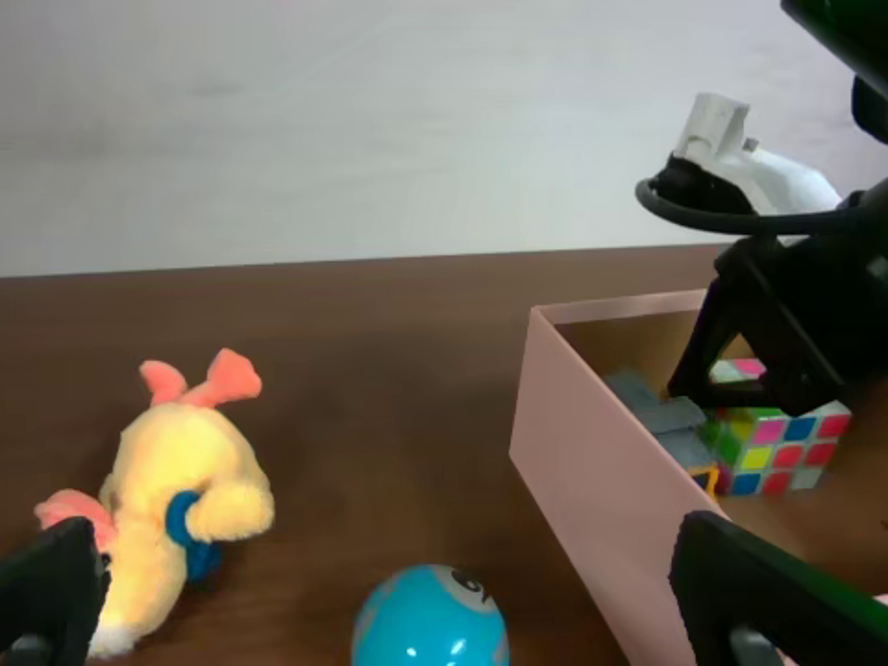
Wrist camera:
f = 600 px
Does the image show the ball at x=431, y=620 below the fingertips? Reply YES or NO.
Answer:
YES.
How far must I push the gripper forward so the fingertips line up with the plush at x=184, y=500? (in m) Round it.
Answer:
0.13 meters.
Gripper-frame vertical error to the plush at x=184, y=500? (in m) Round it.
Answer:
0.11 meters down.
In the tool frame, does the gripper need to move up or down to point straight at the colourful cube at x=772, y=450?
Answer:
Down.
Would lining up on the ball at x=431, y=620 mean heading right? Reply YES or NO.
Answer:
YES.
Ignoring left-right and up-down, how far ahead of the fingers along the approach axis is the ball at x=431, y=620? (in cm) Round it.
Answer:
7 centimeters.
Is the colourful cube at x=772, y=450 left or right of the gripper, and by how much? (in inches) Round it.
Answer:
8 inches to the right.
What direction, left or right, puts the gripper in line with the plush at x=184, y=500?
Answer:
Left.
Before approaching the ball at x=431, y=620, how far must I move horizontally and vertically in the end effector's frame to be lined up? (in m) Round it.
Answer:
0.01 meters to the right, then 0.11 meters down.
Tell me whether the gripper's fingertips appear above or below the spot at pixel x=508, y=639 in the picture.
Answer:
Above.
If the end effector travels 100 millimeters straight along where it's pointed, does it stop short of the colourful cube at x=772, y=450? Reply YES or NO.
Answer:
YES.
